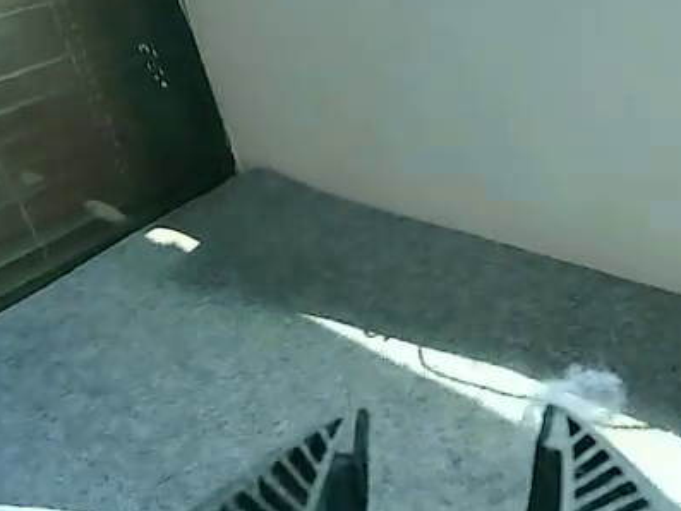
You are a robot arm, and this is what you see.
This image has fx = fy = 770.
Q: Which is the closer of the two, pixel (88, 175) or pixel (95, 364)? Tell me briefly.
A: The nearer one is pixel (95, 364).
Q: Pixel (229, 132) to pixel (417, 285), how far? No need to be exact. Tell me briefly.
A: 30 centimetres or so.
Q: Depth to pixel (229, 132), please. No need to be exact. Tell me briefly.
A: It's about 76 centimetres away.
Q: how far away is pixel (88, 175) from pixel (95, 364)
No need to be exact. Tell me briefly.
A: Roughly 22 centimetres in a straight line.
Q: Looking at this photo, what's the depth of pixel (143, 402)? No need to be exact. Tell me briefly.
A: Approximately 51 centimetres.
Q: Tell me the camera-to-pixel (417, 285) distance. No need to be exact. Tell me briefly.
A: Pixel (417, 285) sits about 55 centimetres away.
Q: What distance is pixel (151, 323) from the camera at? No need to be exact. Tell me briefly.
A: Roughly 59 centimetres.
